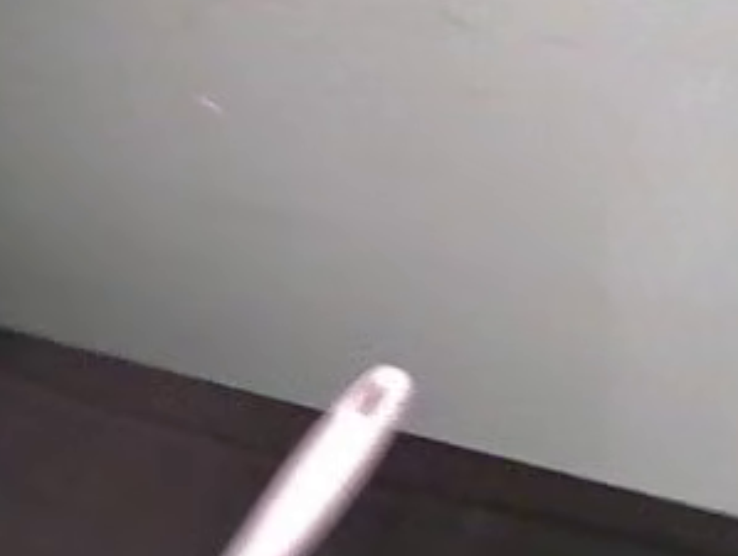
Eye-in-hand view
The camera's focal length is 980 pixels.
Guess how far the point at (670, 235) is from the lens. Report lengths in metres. 0.744 metres
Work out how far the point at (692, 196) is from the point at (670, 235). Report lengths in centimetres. 3.5 centimetres
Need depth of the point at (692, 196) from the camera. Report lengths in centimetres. 72.5 centimetres
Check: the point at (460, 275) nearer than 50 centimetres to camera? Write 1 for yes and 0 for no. 0
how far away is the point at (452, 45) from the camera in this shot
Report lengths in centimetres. 71.7 centimetres
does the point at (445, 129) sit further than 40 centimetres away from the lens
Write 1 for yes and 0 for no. 1
